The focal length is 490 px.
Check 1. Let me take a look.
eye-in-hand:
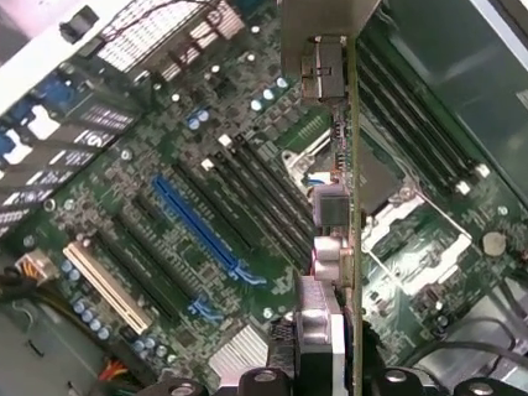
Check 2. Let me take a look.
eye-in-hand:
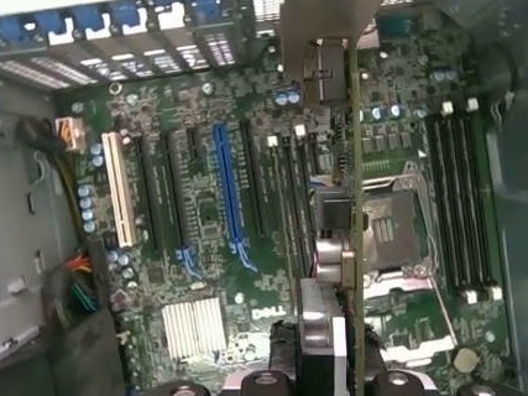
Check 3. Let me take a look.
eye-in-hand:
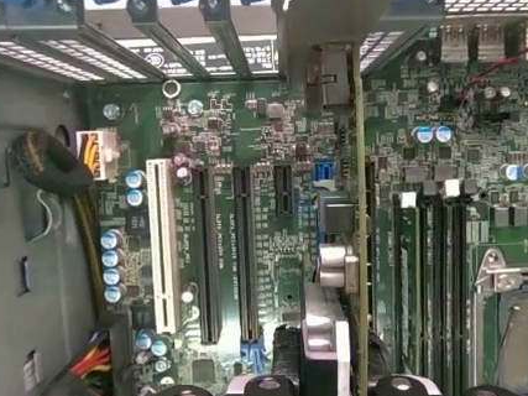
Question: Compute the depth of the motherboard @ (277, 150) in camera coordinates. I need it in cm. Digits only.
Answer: 24.7

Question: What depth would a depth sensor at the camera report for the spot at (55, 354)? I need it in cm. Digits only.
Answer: 21.9

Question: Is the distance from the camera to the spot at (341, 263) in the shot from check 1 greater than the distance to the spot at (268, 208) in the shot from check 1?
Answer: nope

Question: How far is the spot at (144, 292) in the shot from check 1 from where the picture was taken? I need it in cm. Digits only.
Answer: 37.8

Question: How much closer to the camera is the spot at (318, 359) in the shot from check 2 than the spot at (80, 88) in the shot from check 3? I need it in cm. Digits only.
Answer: 13.1

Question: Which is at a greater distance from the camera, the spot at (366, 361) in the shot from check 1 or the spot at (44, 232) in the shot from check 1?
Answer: spot at (44, 232) in the shot from check 1

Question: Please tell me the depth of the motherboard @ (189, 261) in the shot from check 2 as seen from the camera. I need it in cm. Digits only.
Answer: 37.4

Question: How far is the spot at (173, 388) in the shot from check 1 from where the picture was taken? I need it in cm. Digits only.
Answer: 10.3

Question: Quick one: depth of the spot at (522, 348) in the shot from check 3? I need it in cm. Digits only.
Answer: 25.0

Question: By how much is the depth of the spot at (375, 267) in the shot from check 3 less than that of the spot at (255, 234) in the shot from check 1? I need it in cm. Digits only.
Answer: 13.2

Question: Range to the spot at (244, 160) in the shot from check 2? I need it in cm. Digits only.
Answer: 37.8

